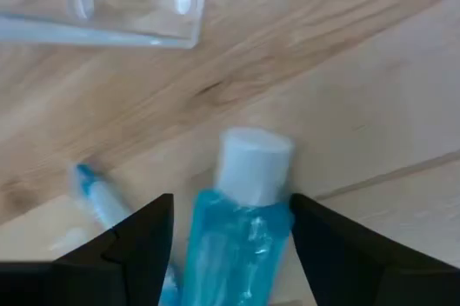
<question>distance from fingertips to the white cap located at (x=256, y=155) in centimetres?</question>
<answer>2.4</answer>
